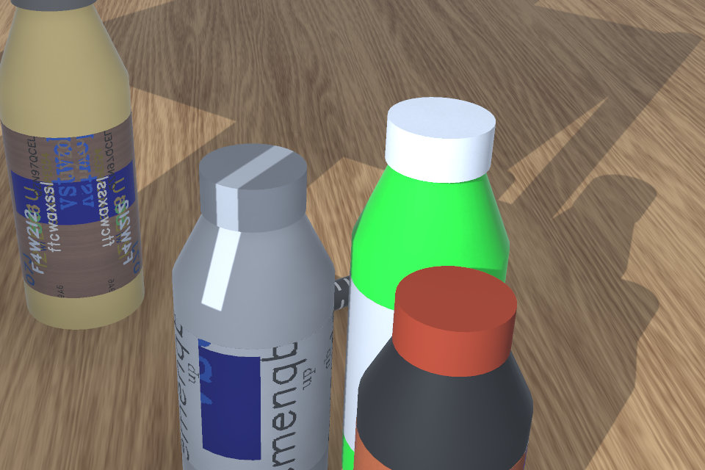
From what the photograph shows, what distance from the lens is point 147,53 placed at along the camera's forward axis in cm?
68.4

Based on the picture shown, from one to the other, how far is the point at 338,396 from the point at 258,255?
11.1cm

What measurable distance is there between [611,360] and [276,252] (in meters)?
0.178

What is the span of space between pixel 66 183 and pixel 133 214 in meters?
0.035

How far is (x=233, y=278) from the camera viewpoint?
0.272 meters

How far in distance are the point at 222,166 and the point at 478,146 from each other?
2.77 inches

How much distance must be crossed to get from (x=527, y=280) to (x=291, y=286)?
0.193 meters

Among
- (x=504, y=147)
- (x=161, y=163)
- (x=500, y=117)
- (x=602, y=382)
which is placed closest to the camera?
(x=602, y=382)

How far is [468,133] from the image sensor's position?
0.266 metres

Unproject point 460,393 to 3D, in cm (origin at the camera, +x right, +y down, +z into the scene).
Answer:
(2.6, 3.8, 23.9)

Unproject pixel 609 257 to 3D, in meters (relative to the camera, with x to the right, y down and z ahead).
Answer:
(0.120, 0.010, 0.465)

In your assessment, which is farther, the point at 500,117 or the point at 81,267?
the point at 500,117

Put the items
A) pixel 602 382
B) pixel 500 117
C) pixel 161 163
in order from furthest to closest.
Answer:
pixel 500 117
pixel 161 163
pixel 602 382

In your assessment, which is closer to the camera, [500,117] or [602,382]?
[602,382]

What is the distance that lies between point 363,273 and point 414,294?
1.69 inches

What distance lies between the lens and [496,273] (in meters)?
0.283

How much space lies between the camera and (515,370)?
25.0 cm

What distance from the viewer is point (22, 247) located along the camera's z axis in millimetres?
388

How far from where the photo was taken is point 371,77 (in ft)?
2.171

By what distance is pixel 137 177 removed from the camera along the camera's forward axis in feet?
1.698

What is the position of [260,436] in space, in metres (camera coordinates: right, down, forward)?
(-0.027, 0.060, 0.293)

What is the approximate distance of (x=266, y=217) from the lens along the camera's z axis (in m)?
0.268

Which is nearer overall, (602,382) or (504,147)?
(602,382)
